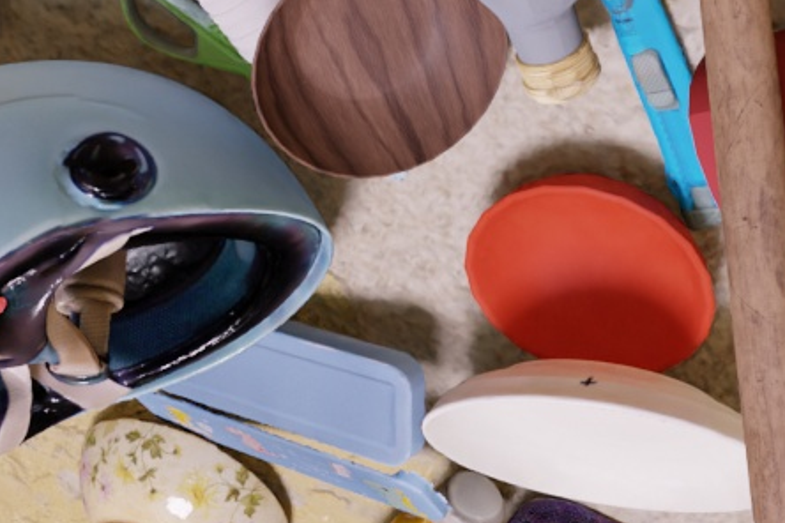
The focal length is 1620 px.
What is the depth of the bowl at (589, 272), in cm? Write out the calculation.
Edges: (466, 272), (710, 274)
True span ≈ 11.9 cm
Span in pixels = √((710 − 466)² + (274 − 272)²) = 244 px
Distance from the camera = focal length × true span / span in pixels = 1620 × 11.9 / 244 = 79.0 cm
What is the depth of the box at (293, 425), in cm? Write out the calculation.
Edges: (140, 399), (446, 506)
True span ≈ 18.2 cm
Span in pixels = √((446 − 140)² + (506 − 399)²) = 324 px
Distance from the camera = focal length × true span / span in pixels = 1620 × 18.2 / 324 = 91.0 cm
